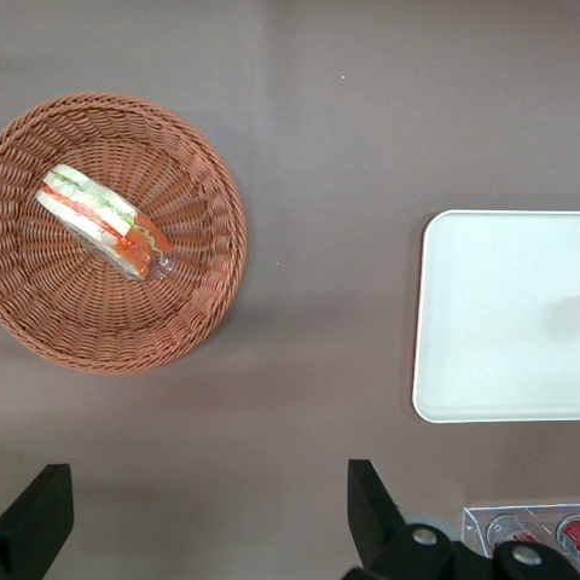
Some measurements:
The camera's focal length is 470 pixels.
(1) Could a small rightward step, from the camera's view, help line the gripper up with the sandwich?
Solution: no
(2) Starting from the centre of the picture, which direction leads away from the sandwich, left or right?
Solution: right
